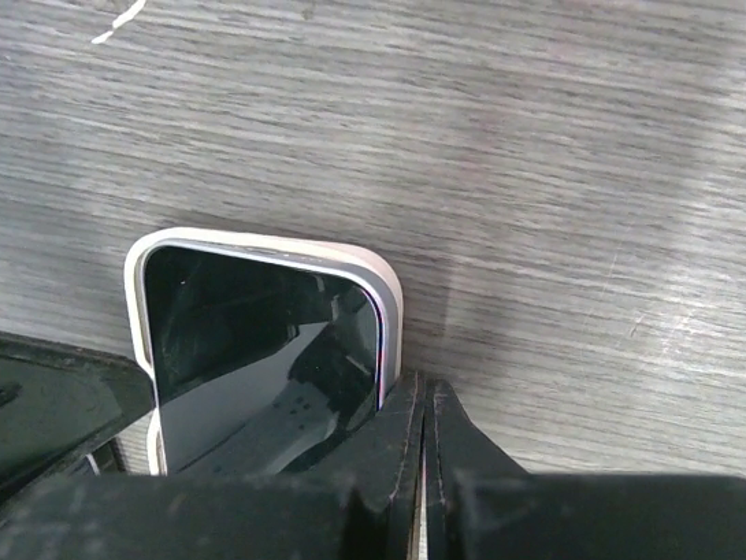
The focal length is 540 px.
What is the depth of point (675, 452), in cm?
14.6
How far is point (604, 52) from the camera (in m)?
0.116
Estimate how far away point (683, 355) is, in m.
0.136
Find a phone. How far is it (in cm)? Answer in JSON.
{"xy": [268, 336], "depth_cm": 14.7}
